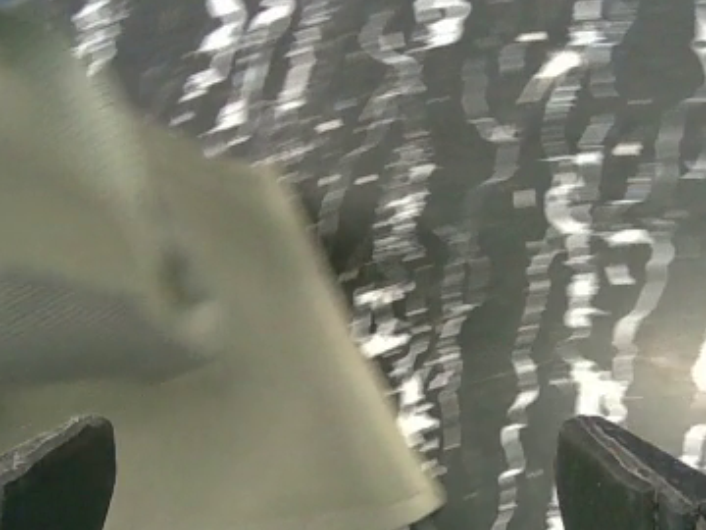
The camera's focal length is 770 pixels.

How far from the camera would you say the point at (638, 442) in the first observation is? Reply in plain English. Approximately 0.121 meters.
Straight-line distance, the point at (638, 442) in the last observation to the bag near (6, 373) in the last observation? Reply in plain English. approx 0.184 meters
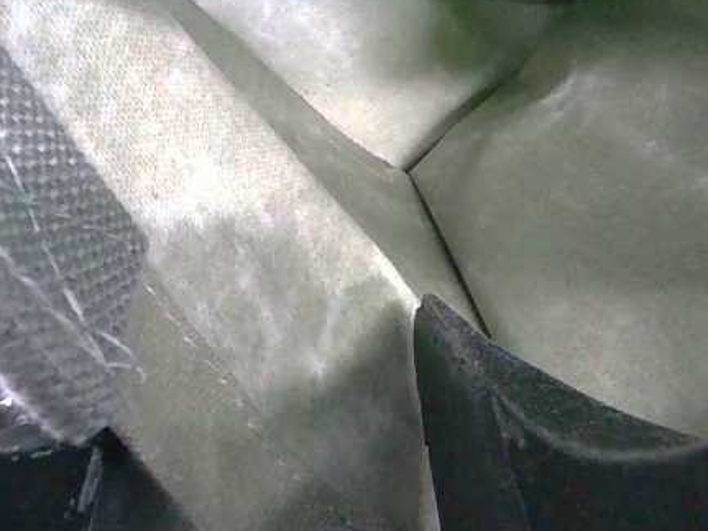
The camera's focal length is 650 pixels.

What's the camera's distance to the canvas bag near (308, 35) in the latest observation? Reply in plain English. I'd say 0.317 meters.
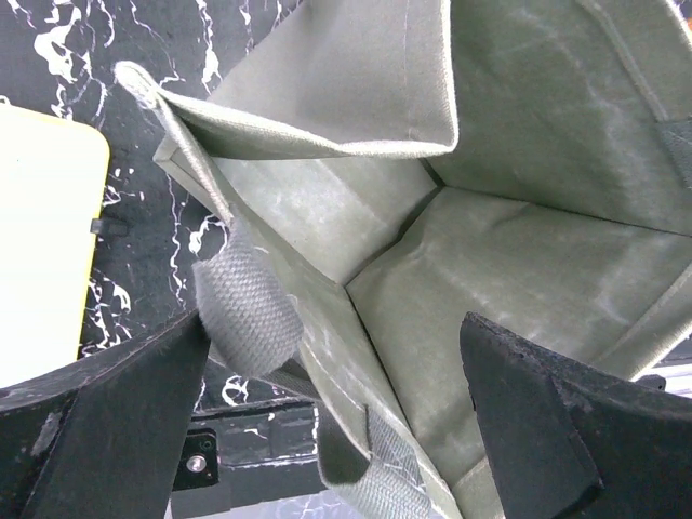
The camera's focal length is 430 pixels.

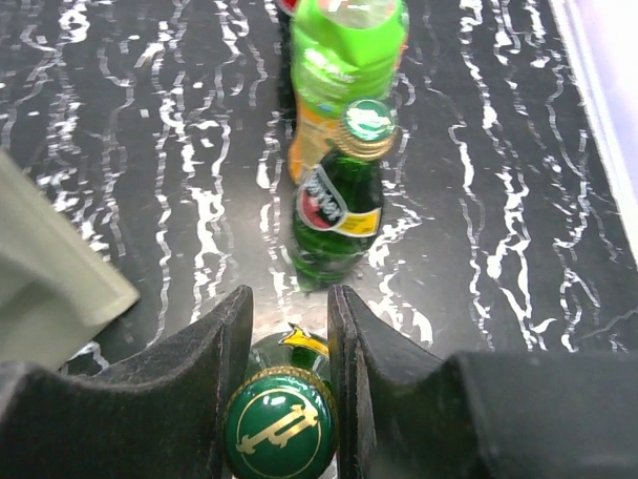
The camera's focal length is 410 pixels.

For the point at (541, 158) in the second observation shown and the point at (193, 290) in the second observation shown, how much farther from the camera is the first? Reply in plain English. It's 0.162 meters farther away.
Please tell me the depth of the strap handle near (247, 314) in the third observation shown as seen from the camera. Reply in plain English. Roughly 0.110 meters.
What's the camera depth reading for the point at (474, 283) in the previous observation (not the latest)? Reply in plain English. 0.304 meters from the camera.
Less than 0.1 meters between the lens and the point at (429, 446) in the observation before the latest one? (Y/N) N
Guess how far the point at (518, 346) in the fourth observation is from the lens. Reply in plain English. 0.350 meters or so.
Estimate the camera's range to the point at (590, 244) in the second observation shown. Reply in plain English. Close to 0.232 meters.
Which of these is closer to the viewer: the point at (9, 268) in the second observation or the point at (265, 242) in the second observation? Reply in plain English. It's the point at (9, 268) in the second observation.
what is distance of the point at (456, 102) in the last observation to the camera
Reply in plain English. I'd say 0.432 meters.
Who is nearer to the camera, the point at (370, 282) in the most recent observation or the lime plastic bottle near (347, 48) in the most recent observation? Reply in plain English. the lime plastic bottle near (347, 48) in the most recent observation
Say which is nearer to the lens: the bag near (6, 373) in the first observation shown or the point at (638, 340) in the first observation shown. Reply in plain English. I'd say the bag near (6, 373) in the first observation shown.
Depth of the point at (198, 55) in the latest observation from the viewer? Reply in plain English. The point at (198, 55) in the latest observation sits about 0.425 meters away.
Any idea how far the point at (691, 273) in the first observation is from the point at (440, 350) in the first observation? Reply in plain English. Just about 0.139 meters.
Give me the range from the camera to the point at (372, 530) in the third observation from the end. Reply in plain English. Its depth is about 0.116 meters.
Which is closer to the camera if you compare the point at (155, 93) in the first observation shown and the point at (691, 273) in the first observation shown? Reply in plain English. I'd say the point at (691, 273) in the first observation shown.
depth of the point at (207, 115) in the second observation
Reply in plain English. It's roughly 0.122 meters from the lens.
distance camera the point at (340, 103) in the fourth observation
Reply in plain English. Roughly 0.251 meters from the viewpoint.
